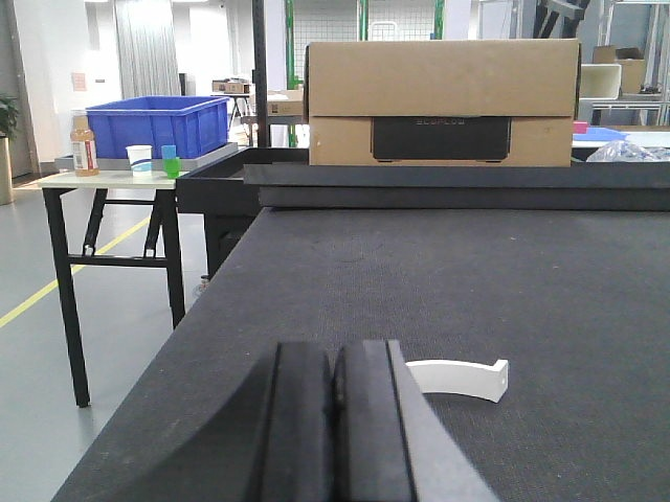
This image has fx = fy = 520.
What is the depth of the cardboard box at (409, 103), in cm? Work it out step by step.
Physical size ~ 47.7 cm
Edge pixels: (308, 103), (574, 103)
Size in pixels = 574 - 308 = 266 px
Distance = focal length * physical size / size in pixels = 520 * 47.7 / 266 = 93.2 cm
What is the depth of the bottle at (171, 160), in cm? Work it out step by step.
Physical size ~ 9.0 cm
Edge pixels: (169, 145), (174, 177)
Size in pixels = sqrt((174 - 169)**2 + (177 - 145)**2) = 32 px
Distance = focal length * physical size / size in pixels = 520 * 9.0 / 32 = 146.2 cm
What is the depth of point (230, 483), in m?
0.069
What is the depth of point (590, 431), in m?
0.357
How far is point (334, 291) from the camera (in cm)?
61.0
